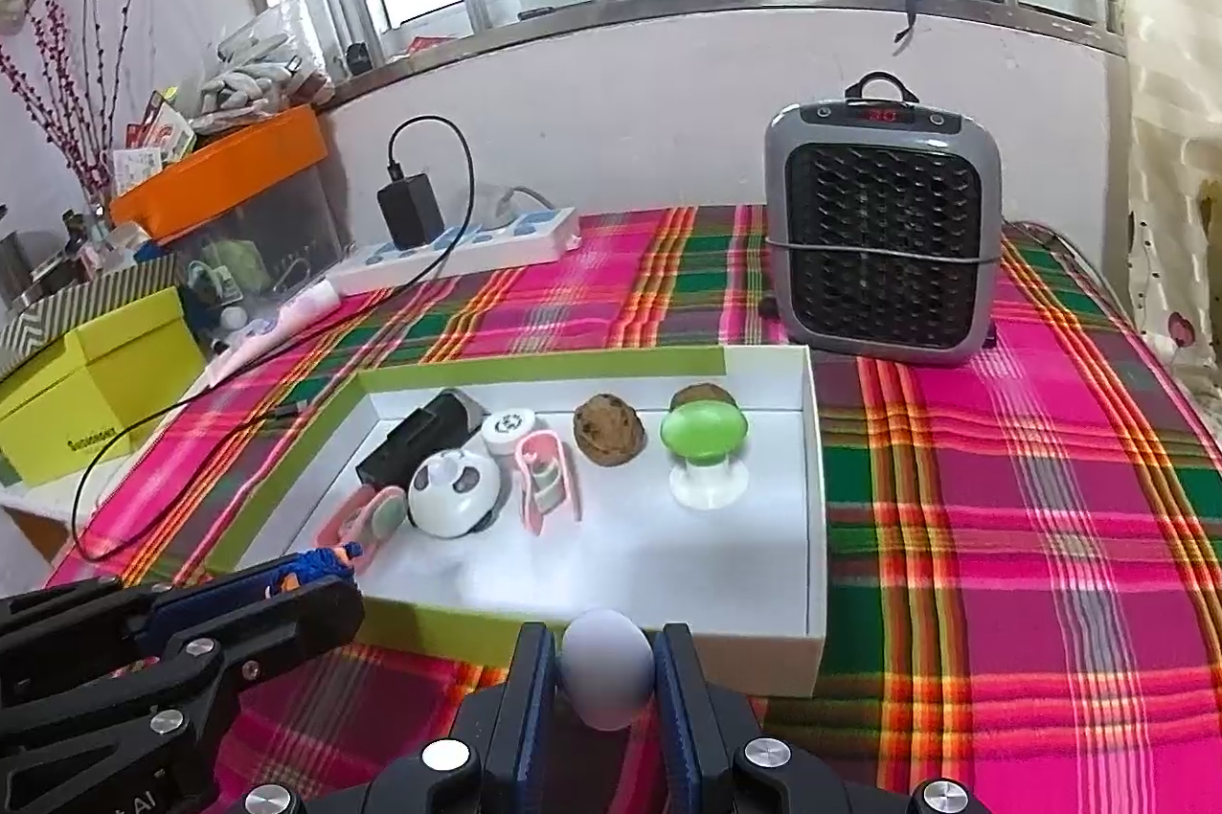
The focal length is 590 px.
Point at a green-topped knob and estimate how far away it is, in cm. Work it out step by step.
Location: (705, 432)
Edge pixels: (661, 432), (746, 432)
Apparent size = 746 - 661 = 85 px
True size ≈ 3.2 cm
Depth = focal length × true size / apparent size = 590 × 3.2 / 85 = 22.2 cm
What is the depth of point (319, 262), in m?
0.638
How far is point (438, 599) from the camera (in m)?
0.224
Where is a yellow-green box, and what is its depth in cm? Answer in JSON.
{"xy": [130, 362], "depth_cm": 40.5}
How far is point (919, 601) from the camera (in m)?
0.180
